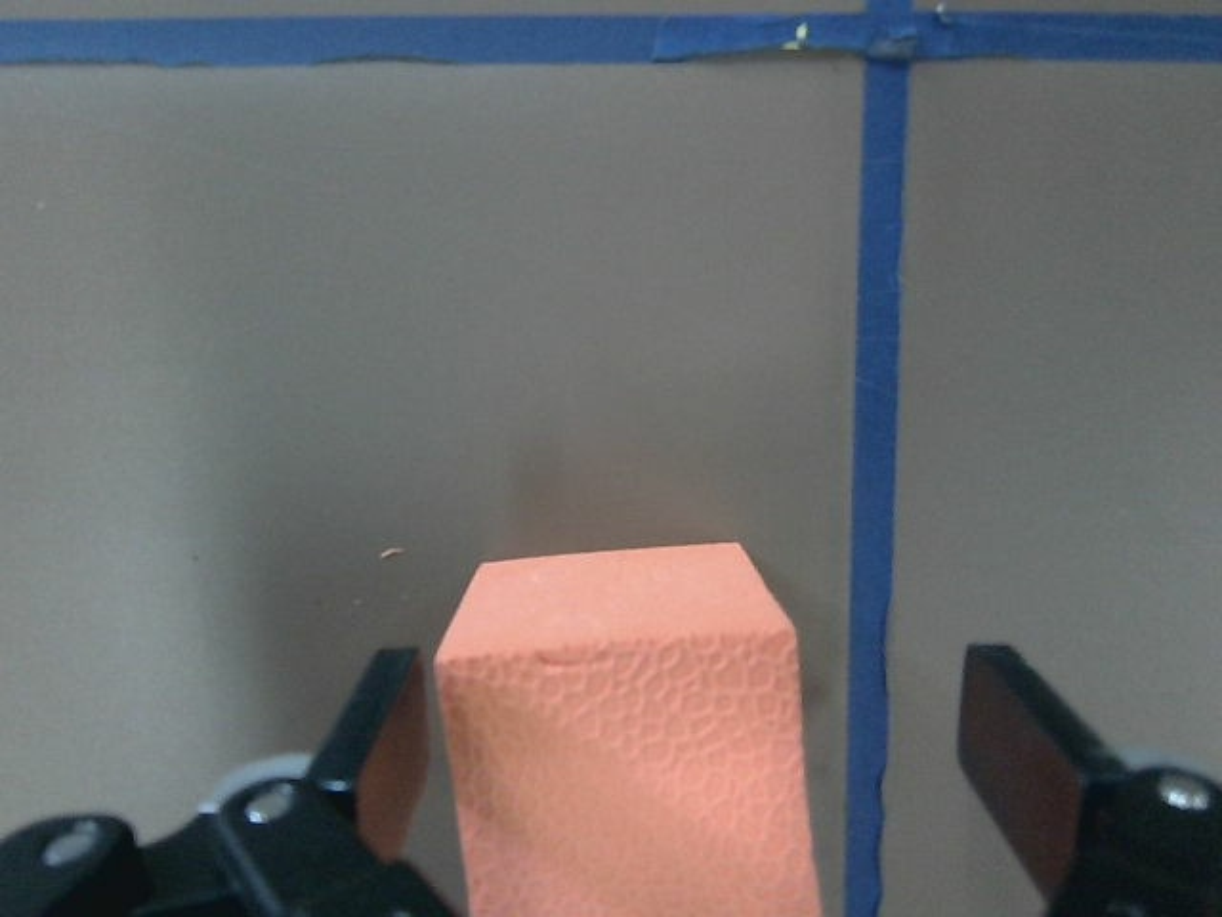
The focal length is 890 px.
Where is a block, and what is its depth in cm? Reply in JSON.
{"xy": [617, 686], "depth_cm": 14.7}
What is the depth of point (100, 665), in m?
0.210
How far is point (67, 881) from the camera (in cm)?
8.8
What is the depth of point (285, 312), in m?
0.198
